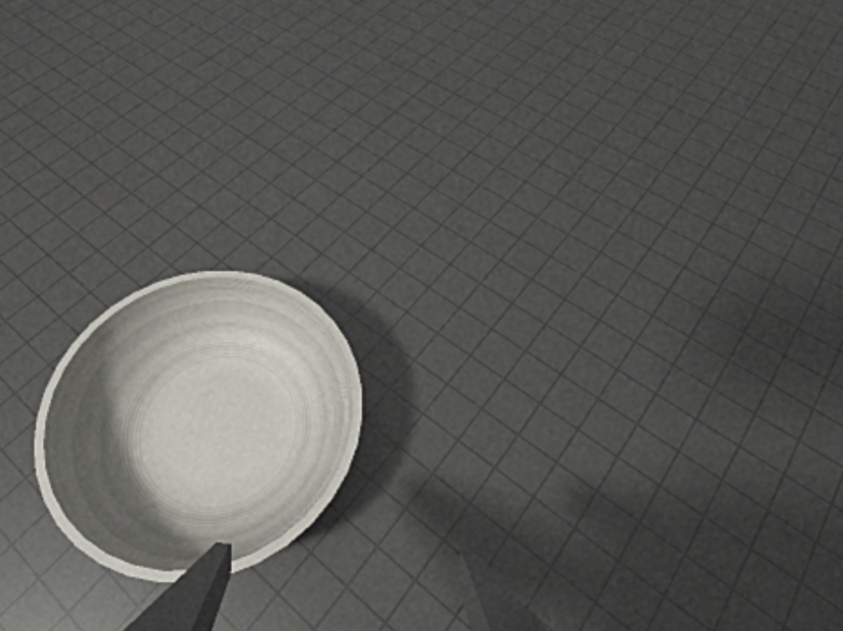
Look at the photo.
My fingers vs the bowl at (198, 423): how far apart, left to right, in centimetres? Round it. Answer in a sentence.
Taken left-right from the claw, the bowl at (198, 423) is located 6 centimetres left.
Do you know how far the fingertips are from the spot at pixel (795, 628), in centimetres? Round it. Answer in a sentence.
The spot at pixel (795, 628) lies roughly 16 centimetres from the fingertips.
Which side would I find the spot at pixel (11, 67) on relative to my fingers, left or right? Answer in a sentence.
Compared with the jaws, the spot at pixel (11, 67) is off to the left.
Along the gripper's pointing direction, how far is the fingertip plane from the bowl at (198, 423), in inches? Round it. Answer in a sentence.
Measured along the approach axis, the fingertips are short of the bowl at (198, 423) by 3 inches.
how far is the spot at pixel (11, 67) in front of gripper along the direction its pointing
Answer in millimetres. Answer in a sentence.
The forward distance from the fingertips along the tool axis to the spot at pixel (11, 67) is 227 millimetres.
